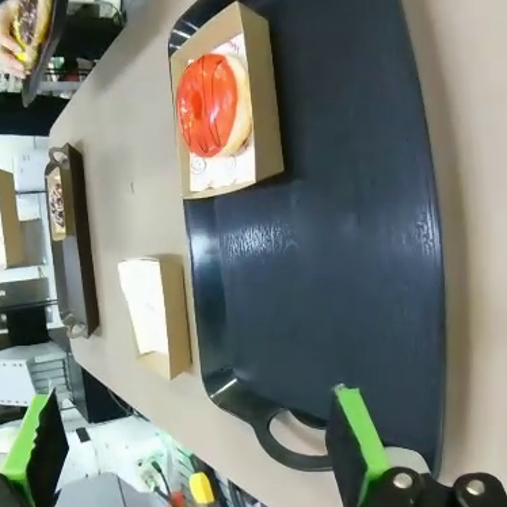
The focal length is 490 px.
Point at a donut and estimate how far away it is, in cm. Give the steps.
Pixel: (214, 106)
Edge pixels: (214, 54), (214, 156)
Size in pixels = 156 - 54 = 102 px
Actual size ≈ 8.6 cm
Depth = focal length × actual size / size in pixels = 490 × 8.6 / 102 = 41.3 cm
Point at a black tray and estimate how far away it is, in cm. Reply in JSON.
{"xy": [320, 285], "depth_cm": 35.1}
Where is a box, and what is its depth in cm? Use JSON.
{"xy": [235, 21], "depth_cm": 34.2}
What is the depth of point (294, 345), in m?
0.384
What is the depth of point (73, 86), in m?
3.118
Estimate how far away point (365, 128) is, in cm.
29.1
